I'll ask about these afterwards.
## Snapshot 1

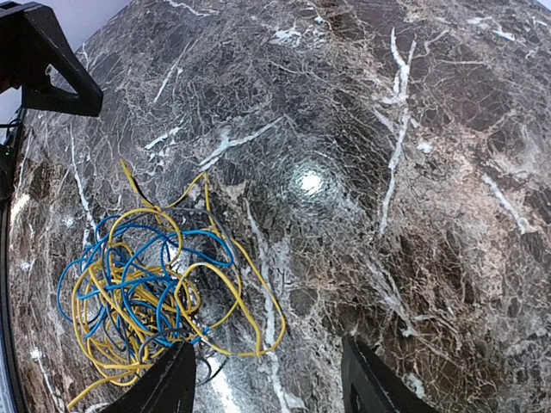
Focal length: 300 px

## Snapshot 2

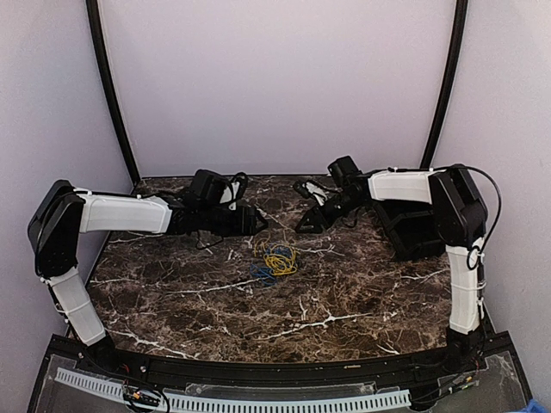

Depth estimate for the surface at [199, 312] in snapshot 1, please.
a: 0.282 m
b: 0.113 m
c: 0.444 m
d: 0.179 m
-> d
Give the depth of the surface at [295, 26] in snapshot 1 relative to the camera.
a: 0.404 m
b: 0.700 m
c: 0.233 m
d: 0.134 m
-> c
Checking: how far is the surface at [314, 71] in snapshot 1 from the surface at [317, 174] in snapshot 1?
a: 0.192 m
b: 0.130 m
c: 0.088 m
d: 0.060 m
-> c
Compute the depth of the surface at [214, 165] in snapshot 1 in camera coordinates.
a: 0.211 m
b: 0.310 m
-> a
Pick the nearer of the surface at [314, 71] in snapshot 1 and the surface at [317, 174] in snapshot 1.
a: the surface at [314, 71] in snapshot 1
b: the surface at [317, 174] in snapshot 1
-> b
